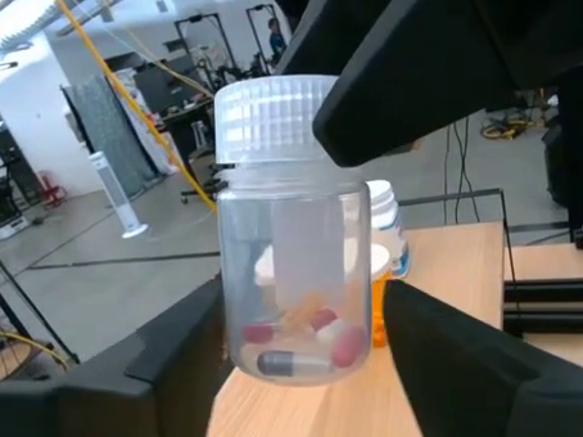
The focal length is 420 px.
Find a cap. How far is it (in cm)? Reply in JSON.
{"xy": [267, 106], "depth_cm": 7.8}
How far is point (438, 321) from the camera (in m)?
0.079
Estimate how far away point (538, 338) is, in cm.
44.3
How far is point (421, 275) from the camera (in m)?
0.370
